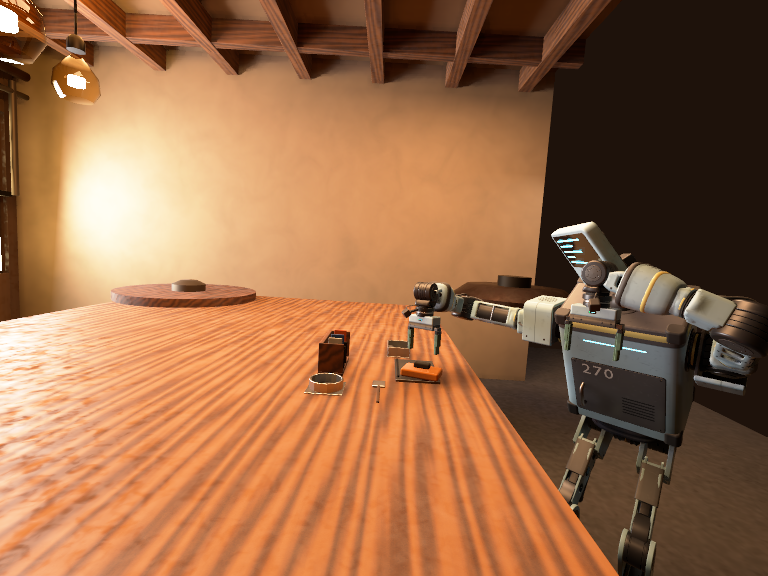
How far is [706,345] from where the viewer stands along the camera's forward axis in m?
1.072

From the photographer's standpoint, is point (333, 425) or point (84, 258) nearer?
point (333, 425)

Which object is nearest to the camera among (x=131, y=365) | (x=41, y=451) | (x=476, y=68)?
(x=41, y=451)

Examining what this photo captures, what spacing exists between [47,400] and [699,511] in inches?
118.17

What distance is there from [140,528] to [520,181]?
4.094 metres

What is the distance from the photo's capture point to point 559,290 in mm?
2924

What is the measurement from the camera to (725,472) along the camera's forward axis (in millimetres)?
2528

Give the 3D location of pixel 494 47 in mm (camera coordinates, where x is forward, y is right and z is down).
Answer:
(3277, 948, -2063)

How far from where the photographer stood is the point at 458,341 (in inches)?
162.79

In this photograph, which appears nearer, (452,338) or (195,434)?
(195,434)

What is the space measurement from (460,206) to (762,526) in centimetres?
313.2

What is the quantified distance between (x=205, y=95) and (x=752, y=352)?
4.581 metres

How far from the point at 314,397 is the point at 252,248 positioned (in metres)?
3.219

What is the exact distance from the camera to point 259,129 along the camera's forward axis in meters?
3.947

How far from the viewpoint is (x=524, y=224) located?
400.8 centimetres

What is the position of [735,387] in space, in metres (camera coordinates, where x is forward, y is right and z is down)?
(0.987, 0.908, 0.257)

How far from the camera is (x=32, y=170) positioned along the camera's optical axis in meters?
4.014

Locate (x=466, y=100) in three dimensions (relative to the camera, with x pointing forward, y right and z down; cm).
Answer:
(389.5, 84.1, -191.2)

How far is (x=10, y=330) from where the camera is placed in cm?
172.3

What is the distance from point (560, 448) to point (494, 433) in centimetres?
210.7

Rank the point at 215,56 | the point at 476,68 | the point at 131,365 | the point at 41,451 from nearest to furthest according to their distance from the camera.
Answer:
1. the point at 41,451
2. the point at 131,365
3. the point at 215,56
4. the point at 476,68

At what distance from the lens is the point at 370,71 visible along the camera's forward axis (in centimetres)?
387.9

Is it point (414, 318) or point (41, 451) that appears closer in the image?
point (41, 451)
